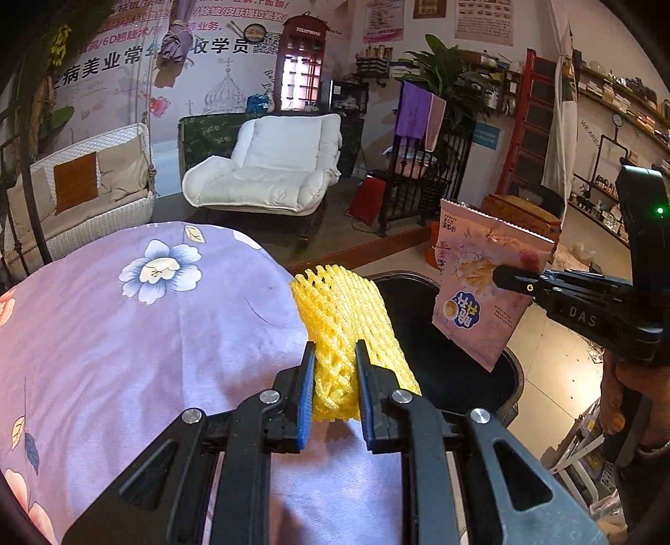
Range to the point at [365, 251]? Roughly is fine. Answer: 154 cm
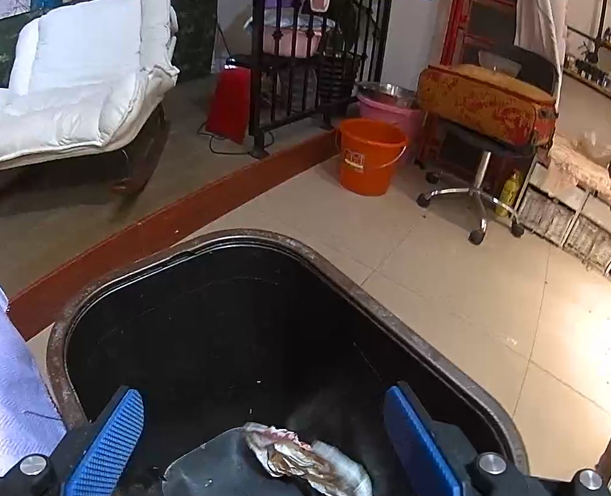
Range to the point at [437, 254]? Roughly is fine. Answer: 131 cm
